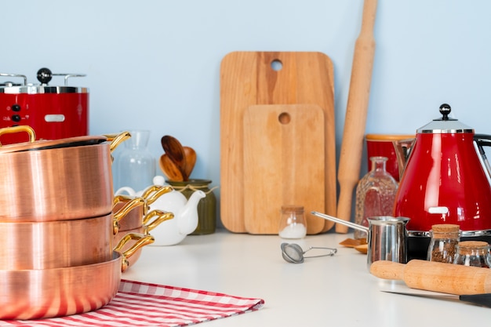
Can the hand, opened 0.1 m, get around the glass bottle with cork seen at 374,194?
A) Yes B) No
A)
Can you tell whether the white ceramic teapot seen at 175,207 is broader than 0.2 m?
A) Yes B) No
B)
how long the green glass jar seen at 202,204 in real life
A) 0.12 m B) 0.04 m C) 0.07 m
A)
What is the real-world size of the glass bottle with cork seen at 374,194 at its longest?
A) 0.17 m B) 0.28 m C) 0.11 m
A)
